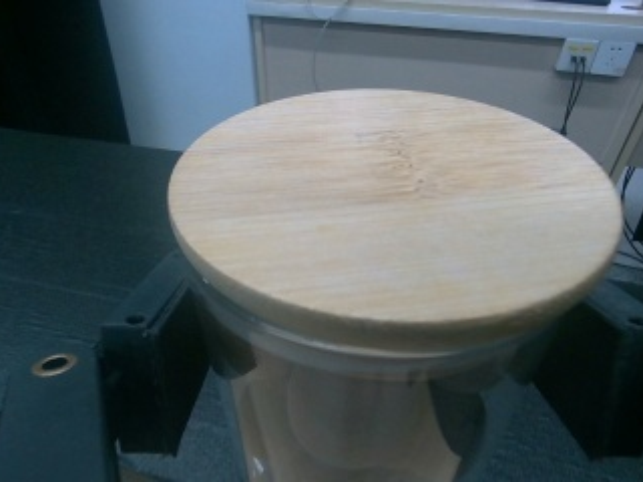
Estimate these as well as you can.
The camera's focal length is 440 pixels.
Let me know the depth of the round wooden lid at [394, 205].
The z-distance from the camera to the round wooden lid at [394, 205] is 69 mm.

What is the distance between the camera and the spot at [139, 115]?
The spot at [139, 115] sits 1695 mm from the camera.

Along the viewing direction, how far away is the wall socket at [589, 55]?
The estimated depth of the wall socket at [589, 55] from the camera is 1210 mm.

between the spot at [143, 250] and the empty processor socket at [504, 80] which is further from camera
The camera can't see the empty processor socket from here.

